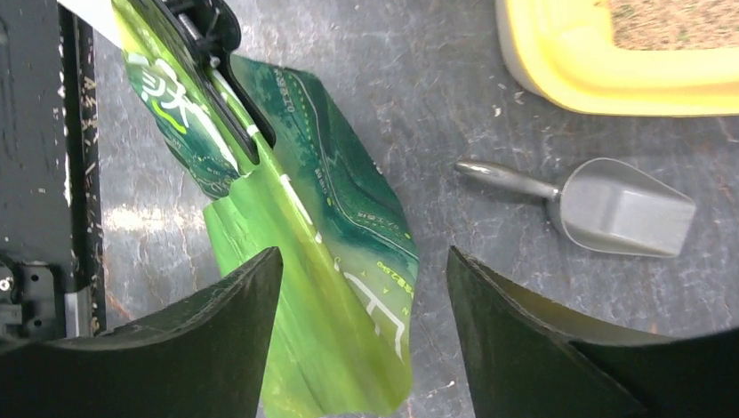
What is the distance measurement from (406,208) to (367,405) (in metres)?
0.213

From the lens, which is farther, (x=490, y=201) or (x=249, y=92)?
(x=490, y=201)

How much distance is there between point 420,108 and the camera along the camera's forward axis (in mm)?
347

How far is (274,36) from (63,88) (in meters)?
0.181

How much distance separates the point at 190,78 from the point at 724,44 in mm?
461

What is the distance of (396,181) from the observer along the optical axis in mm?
352

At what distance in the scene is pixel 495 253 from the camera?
0.369 metres

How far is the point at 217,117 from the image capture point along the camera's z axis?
0.164 metres

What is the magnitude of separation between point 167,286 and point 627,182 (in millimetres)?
437

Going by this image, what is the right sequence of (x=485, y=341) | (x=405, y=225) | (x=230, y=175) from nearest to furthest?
(x=485, y=341), (x=230, y=175), (x=405, y=225)

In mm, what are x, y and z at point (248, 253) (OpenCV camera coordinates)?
(-62, 22, 194)

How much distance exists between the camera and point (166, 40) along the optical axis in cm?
15.8

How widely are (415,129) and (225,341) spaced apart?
0.289 metres

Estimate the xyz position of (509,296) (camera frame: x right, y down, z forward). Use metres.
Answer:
(0.035, 0.022, 0.095)

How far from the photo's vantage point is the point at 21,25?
0.309m

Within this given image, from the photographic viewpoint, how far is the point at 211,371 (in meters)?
0.081

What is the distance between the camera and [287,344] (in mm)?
183

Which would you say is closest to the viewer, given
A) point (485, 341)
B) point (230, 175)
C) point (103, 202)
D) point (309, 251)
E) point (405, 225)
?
point (485, 341)

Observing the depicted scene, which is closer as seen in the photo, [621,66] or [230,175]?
[230,175]

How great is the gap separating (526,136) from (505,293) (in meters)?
0.298

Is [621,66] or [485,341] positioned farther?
[621,66]

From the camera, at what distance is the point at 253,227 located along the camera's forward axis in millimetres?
186

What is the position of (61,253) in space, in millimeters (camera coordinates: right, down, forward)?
(-270, 39, 331)
